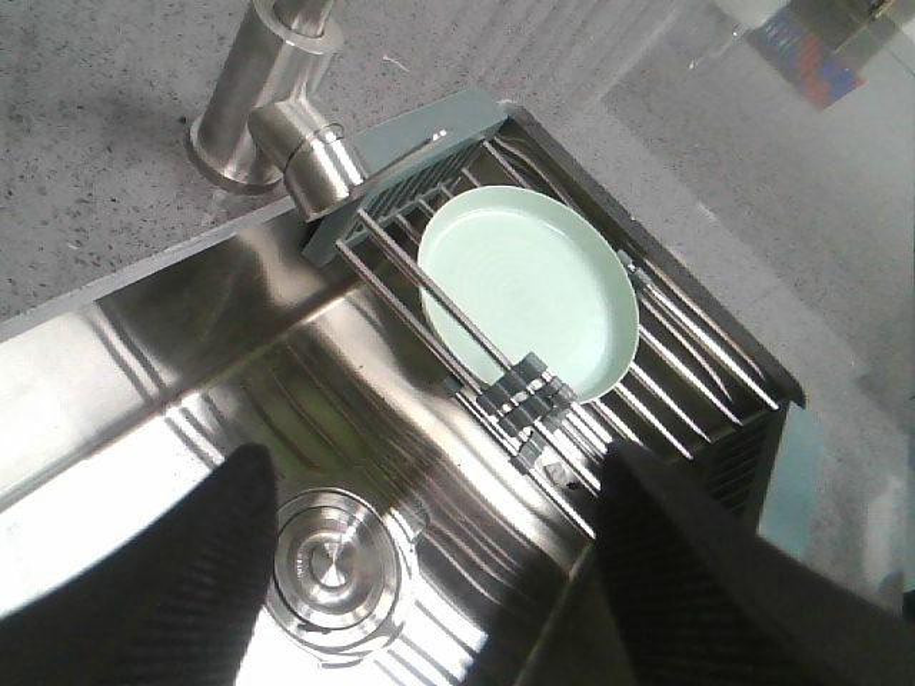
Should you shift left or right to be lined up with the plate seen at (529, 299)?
Right.

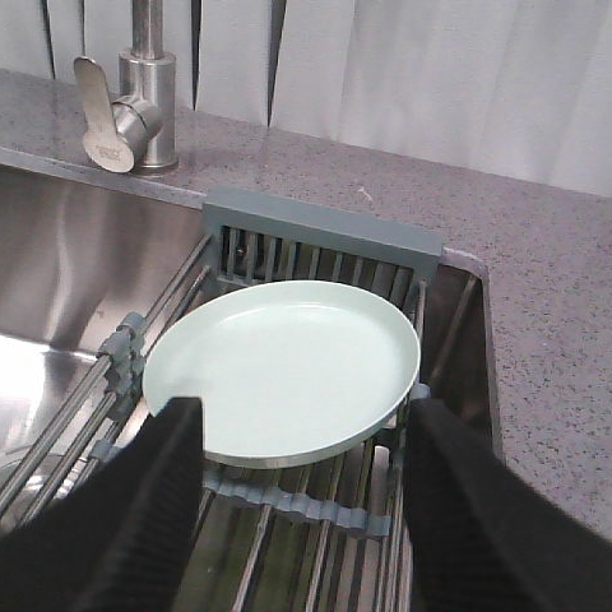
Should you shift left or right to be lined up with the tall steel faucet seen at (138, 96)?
Left.

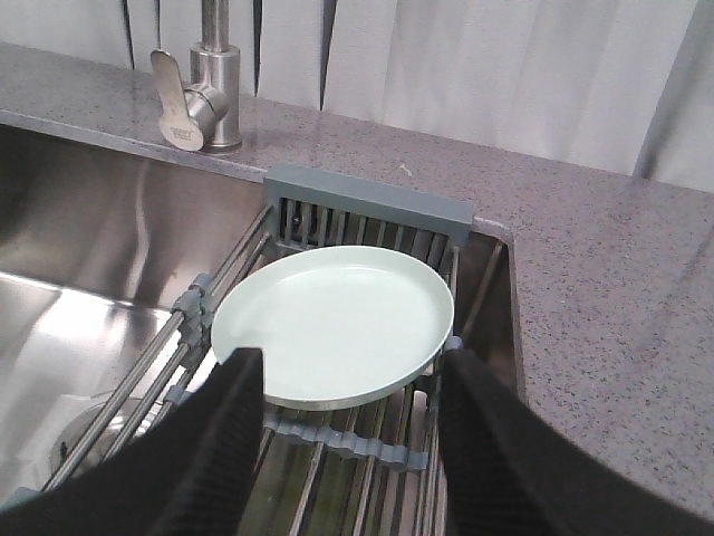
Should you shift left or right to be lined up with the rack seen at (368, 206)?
Right.

